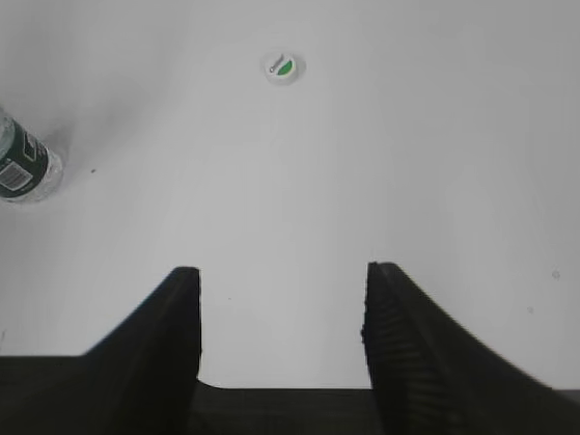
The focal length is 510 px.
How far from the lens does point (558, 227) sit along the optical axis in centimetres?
42.4

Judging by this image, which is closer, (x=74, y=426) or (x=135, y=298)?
(x=74, y=426)

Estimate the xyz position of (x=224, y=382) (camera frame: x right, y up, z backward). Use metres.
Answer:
(-0.050, -0.127, -0.400)

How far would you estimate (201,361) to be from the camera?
407 millimetres

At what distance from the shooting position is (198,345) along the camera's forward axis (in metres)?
0.117

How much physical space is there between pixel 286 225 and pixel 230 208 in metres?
0.052

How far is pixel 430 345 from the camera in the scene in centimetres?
8.4

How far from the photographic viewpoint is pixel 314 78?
19.10 inches

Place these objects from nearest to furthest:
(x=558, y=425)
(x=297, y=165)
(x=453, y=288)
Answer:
1. (x=558, y=425)
2. (x=453, y=288)
3. (x=297, y=165)

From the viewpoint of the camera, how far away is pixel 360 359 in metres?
0.399

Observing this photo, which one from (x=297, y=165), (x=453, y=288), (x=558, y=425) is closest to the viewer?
(x=558, y=425)

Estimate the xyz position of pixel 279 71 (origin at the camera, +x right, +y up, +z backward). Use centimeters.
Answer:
(-1.0, 14.0, -48.3)

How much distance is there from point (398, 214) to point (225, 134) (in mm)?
174

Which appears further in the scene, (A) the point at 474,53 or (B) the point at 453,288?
(A) the point at 474,53

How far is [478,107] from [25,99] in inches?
16.98

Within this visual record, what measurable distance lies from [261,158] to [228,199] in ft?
0.161

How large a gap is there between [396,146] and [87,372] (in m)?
0.409

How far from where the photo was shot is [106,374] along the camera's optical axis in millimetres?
76

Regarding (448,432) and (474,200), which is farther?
(474,200)

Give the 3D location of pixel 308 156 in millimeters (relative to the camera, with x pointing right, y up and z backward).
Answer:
(17, 56, -459)

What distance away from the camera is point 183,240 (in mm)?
440

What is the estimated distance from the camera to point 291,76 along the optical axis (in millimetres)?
480

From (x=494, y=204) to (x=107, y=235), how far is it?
0.333m
